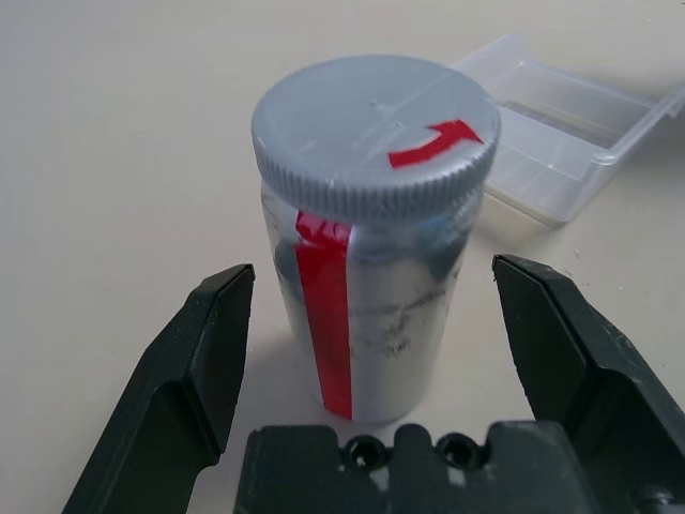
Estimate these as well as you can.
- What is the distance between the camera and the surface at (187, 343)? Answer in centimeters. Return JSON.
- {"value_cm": 8.6}
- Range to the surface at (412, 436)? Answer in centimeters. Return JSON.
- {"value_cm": 6.4}
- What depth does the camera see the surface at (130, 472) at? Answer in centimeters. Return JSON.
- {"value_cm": 6.7}
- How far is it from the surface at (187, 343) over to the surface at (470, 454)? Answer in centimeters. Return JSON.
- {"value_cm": 5.7}
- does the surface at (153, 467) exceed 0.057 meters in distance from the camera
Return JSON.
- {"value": true}
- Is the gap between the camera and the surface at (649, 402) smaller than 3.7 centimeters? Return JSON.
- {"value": false}
